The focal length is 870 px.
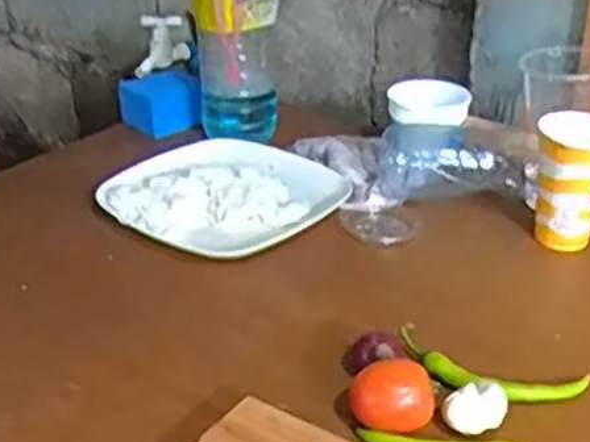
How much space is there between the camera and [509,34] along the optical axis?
0.998 meters

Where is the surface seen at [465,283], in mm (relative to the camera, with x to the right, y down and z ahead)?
(154, 56, 785)

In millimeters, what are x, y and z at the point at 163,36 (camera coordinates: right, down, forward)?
(-204, -288, 1375)

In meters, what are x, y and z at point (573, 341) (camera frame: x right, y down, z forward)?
(0.230, 0.100, 0.716)

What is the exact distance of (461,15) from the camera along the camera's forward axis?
111.5 cm

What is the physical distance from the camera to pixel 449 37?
1.133 metres

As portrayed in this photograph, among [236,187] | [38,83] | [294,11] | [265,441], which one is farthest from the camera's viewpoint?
[38,83]

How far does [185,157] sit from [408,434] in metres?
0.487

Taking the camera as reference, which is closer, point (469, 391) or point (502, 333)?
point (469, 391)

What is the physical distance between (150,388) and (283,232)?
0.252m

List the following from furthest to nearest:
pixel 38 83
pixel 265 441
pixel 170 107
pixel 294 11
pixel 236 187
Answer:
1. pixel 38 83
2. pixel 294 11
3. pixel 170 107
4. pixel 236 187
5. pixel 265 441

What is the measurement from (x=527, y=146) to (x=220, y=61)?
361 mm

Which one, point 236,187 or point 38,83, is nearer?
point 236,187

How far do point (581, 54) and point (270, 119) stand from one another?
0.365 m

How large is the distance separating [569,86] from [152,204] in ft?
1.459

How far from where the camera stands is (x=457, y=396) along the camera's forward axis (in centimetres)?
60.3

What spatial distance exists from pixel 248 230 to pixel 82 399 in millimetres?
273

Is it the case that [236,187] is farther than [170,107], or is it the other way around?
[170,107]

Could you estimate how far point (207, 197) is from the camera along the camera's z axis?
892 millimetres

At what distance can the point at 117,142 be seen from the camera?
1055mm

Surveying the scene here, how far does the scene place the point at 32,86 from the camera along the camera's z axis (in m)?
1.792

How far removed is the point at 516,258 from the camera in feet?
2.722

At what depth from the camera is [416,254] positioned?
2.729 feet
